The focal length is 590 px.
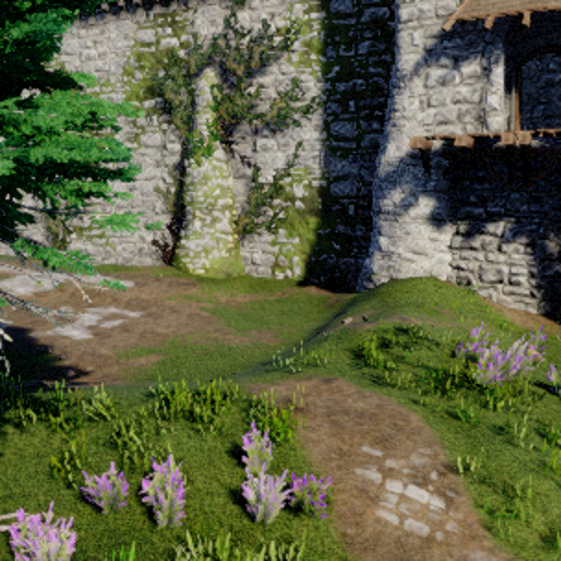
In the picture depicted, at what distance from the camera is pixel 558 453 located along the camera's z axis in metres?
10.2

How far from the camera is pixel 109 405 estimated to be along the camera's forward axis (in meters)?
10.6

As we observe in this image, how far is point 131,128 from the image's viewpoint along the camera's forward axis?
1137 inches

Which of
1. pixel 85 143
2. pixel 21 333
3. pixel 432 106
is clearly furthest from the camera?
pixel 432 106

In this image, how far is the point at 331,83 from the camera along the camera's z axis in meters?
24.4

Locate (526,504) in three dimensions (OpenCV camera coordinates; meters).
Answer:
(3.47, 3.14, 8.80)

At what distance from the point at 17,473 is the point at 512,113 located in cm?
1804

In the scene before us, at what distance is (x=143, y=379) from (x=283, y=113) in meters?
14.5

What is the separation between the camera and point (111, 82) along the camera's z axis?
28976 mm

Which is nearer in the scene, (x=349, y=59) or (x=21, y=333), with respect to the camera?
(x=21, y=333)

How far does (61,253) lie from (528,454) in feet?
25.9

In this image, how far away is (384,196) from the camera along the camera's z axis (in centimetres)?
2091

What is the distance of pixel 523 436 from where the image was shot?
1061 centimetres

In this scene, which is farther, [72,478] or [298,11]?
[298,11]

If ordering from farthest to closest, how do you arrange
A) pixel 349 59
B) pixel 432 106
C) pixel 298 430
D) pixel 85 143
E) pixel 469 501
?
pixel 349 59 > pixel 432 106 > pixel 298 430 > pixel 469 501 > pixel 85 143

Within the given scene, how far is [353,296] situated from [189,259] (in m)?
8.71

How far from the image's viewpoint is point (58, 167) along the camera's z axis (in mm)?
6569

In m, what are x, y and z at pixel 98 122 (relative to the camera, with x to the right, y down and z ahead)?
(-2.86, -2.49, 8.97)

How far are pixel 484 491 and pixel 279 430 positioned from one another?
3115 millimetres

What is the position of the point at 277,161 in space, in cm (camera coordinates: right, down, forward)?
(-19, -538, 2597)

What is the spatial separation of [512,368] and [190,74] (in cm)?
2043

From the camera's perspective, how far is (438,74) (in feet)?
65.2

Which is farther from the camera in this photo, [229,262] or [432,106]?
[229,262]
